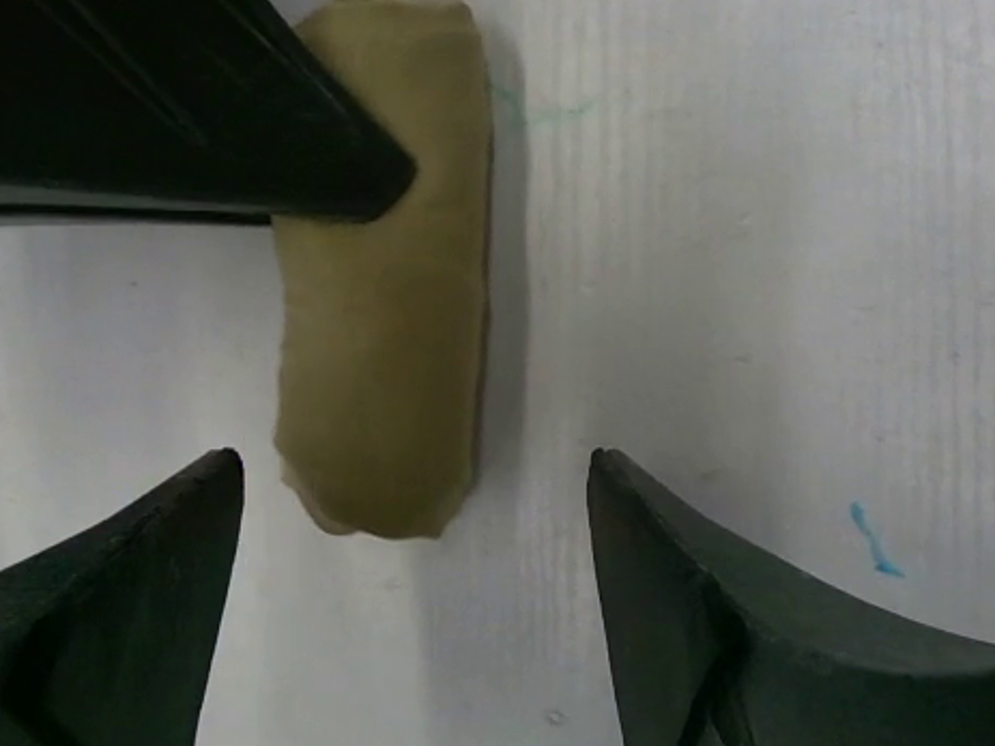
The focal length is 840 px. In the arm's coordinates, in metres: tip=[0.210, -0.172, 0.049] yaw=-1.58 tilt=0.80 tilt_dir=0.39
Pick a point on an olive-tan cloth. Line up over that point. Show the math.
Olive-tan cloth: pixel (381, 355)
Going straight down, the gripper lands at: (448, 440)
Error right in the image: about -0.010 m
Error up in the image: about 0.017 m
Image right, in the arm's axes = (cos(yaw), sin(yaw)) = (cos(-1.58), sin(-1.58)) = (-0.009, -1.000)
Image up, in the arm's axes = (-sin(yaw), cos(yaw)) = (1.000, -0.009)
Move = error right * image right + error up * image up = -0.010 * (-0.009, -1.000) + 0.017 * (1.000, -0.009) = (0.017, 0.010) m
Target = tip + move = (0.210, -0.172) + (0.017, 0.010) = (0.227, -0.162) m
Length of the move = sqrt(0.017^2 + 0.010^2) = 0.01972 m
Lined up before the move (within 0.02 m)? 0.01972 < 0.02, so yes
